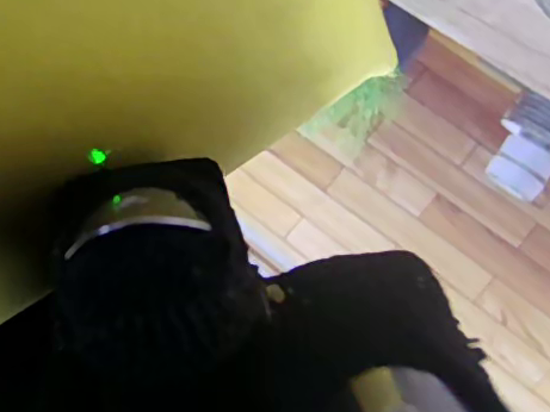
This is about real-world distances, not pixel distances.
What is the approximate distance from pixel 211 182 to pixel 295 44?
0.022 m

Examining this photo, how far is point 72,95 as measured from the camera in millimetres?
77

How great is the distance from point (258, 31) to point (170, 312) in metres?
0.039

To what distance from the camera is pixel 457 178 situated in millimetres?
605

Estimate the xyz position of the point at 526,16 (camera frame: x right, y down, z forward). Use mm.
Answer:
(132, -105, 395)

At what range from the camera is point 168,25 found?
7.7 centimetres

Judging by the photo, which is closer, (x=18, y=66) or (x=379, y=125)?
(x=18, y=66)

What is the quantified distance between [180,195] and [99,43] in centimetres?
2.3

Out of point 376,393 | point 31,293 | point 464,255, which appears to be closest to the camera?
point 376,393

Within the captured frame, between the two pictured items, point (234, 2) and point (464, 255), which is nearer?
point (234, 2)

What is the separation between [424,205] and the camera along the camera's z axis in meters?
0.602

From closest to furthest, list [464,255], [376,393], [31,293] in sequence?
[376,393] → [31,293] → [464,255]

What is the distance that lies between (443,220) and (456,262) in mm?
35

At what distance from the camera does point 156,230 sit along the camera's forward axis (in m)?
0.075

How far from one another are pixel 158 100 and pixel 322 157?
52.3 centimetres

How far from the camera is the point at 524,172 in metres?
0.608

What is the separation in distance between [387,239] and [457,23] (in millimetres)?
203

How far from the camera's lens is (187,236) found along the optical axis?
0.076 m

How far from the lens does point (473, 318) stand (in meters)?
0.592

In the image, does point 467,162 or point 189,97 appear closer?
point 189,97

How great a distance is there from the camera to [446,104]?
612 millimetres

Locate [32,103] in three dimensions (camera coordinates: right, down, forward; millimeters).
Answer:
(-29, -12, 75)

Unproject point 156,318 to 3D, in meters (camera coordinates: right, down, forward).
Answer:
(-0.013, 0.012, 0.070)
